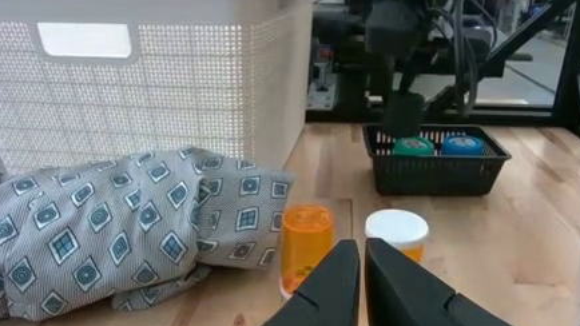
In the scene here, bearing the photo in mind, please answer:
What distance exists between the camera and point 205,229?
1.117 ft

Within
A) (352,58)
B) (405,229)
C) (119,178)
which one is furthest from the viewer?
(352,58)

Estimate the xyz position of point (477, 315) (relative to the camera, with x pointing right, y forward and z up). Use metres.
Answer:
(0.029, 0.063, -0.023)

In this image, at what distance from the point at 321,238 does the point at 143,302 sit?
0.153 meters

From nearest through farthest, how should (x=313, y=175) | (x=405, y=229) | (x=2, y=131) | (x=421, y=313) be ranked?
(x=421, y=313) < (x=405, y=229) < (x=2, y=131) < (x=313, y=175)

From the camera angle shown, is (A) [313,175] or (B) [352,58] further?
(B) [352,58]

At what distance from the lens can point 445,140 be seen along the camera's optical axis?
50.8 centimetres

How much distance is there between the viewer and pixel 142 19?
0.362m

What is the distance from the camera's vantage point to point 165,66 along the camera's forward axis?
37.9 centimetres

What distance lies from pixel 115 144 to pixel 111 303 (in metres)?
0.148

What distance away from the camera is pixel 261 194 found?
0.344 m

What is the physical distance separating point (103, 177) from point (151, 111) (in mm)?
78

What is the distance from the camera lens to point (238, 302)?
34.7 cm

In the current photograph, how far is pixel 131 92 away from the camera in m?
0.394

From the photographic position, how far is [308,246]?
1.022 ft

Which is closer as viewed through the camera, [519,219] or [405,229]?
[405,229]

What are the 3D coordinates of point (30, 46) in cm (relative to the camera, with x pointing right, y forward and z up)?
(-21.9, 38.5, 9.9)

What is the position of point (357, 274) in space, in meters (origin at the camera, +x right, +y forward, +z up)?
(0.013, 0.082, -0.022)

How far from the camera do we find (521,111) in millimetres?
766

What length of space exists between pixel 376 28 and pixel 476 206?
227 millimetres

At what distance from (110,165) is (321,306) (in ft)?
1.111

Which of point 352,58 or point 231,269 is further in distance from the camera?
point 352,58

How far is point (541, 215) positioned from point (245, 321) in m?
0.338
